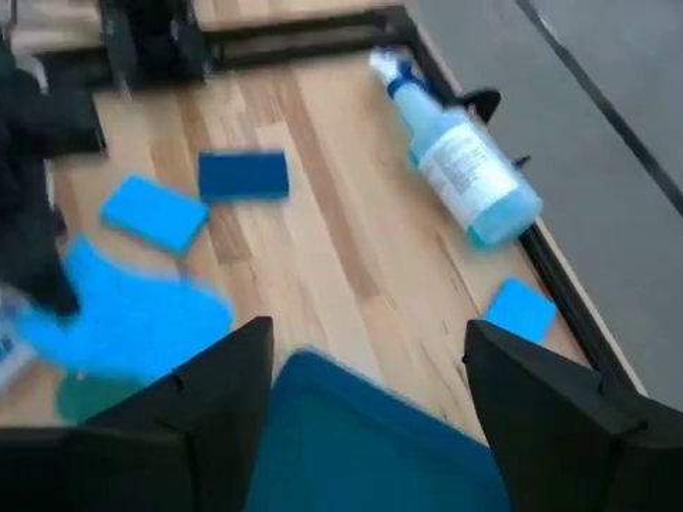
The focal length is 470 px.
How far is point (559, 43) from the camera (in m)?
2.228
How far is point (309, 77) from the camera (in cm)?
66.1
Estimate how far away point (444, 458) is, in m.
0.444
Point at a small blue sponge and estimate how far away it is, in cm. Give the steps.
Pixel: (521, 312)
Opposite edges: (496, 296), (550, 323)
Apparent size = √((550 - 496)² + (323 - 296)²) = 60 px
True size ≈ 6.6 cm
Distance from the camera = focal length · true size / apparent size = 470 · 6.6 / 60 = 51.7 cm
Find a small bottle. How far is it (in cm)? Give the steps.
Pixel: (490, 198)
Opposite edges: (415, 168), (473, 121)
Apparent size = √((473 - 415)² + (168 - 121)²) = 75 px
True size ≈ 8.3 cm
Distance from the camera = focal length · true size / apparent size = 470 · 8.3 / 75 = 52.0 cm
